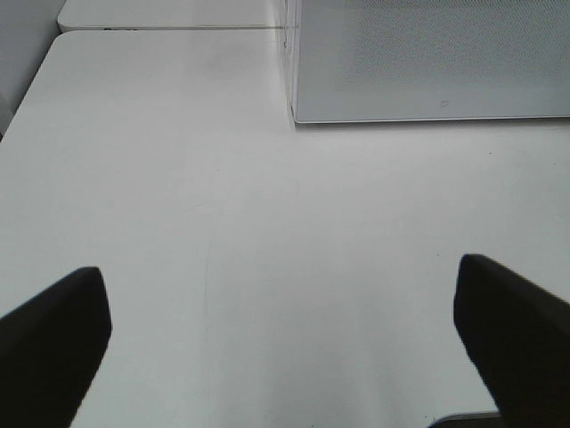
Q1. Along the direction of approach, how far does the microwave at (367, 60) lie ahead of the tips? Report lengths in millimetres. Leave out the unit.
A1. 397

Q2. L/R offset to the microwave at (367, 60) from the tips? Report lengths in millimetres.
A2. right: 97

Q3. How much up or down, in gripper terms, separates the jaws' aim from the microwave at (367, 60)? Report lengths in millimetres.
A3. up: 39

